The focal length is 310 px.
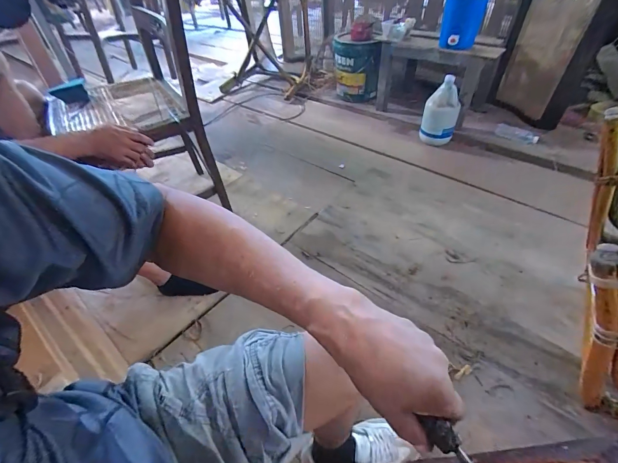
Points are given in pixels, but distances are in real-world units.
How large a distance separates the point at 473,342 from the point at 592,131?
1.401 m

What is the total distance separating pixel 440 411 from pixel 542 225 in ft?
3.629

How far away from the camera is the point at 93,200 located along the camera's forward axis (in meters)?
0.237

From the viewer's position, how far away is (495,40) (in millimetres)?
1412

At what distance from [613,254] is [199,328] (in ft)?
3.063

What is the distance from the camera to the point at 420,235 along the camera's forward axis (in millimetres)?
1118

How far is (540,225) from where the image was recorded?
1066mm

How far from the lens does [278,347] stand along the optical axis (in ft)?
1.293

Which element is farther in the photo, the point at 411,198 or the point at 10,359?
the point at 411,198

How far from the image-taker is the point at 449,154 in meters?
1.447

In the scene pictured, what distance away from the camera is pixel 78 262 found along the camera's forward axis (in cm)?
23.0

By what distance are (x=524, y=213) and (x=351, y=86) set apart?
1216mm

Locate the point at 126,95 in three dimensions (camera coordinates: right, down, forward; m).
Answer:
(-0.660, -0.490, 1.115)

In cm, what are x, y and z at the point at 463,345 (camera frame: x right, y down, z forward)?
(41.9, 30.9, 83.6)

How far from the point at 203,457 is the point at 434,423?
260 millimetres

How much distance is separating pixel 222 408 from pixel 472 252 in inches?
37.52

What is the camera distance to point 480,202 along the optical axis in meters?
1.204

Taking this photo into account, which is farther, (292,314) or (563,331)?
(563,331)

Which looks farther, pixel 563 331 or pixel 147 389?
pixel 563 331

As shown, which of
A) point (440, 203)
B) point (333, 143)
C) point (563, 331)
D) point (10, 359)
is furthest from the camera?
point (333, 143)

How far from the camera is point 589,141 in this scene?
4.947 feet

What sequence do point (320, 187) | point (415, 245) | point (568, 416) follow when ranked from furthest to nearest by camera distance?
point (320, 187), point (415, 245), point (568, 416)

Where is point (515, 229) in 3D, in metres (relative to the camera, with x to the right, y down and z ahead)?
(0.722, -0.006, 1.080)
